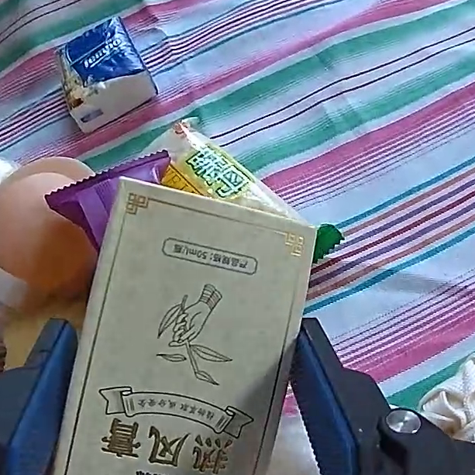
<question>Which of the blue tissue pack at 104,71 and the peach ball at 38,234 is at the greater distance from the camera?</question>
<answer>blue tissue pack</answer>
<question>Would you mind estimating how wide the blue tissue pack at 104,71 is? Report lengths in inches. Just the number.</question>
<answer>2.0</answer>
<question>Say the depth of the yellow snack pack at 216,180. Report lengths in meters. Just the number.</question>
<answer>0.210</answer>
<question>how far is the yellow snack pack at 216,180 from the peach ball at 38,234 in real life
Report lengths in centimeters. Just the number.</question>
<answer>8.2</answer>
